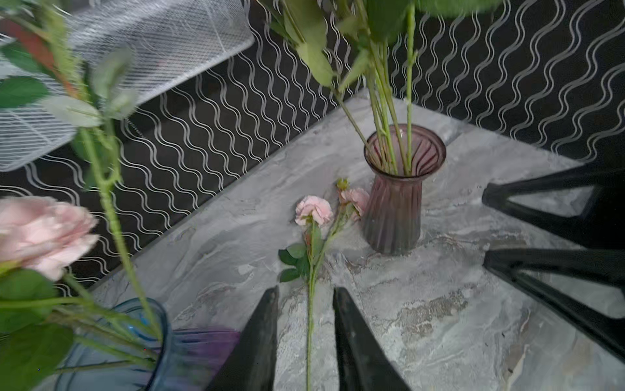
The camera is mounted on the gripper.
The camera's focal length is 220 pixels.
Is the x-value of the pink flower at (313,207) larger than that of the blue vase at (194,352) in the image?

yes

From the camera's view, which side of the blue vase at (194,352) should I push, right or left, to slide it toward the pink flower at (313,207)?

left

